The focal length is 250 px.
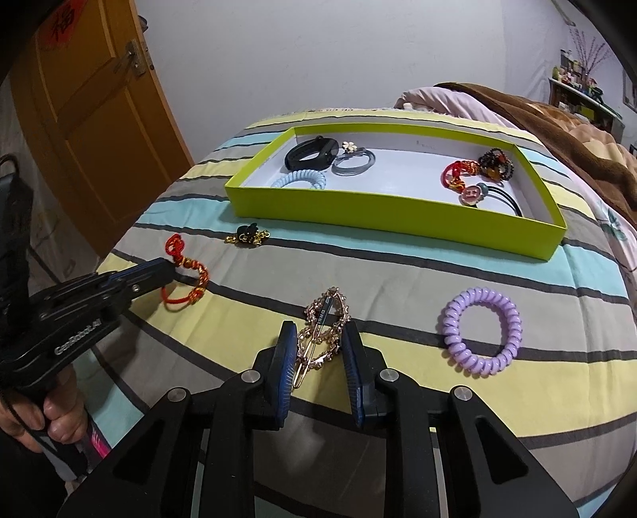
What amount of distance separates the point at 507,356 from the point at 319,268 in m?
0.13

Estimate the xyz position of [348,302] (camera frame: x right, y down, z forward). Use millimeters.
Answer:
(19, 21, 142)

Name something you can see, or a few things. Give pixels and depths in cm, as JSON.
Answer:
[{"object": "rose-gold rhinestone hair clip", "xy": [325, 326], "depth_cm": 13.1}, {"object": "lime-green cardboard box", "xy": [358, 208], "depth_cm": 16.4}]

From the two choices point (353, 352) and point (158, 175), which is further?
point (158, 175)

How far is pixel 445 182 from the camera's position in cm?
19.4

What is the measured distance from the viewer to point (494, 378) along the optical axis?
93mm

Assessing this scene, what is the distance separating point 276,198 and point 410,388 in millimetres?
160

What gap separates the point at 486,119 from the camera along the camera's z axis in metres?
0.38

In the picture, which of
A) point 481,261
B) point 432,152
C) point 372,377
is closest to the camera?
point 372,377

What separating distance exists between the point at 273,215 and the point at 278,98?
1193mm

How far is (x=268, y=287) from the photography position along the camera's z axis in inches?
6.33

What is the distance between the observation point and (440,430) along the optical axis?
60mm

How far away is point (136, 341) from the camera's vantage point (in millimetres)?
148

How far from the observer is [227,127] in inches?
44.28

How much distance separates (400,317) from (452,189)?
0.455 ft

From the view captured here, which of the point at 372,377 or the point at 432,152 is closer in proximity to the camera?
the point at 372,377

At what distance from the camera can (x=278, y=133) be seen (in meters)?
0.37

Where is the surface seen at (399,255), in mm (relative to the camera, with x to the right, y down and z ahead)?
(56, -8, 157)
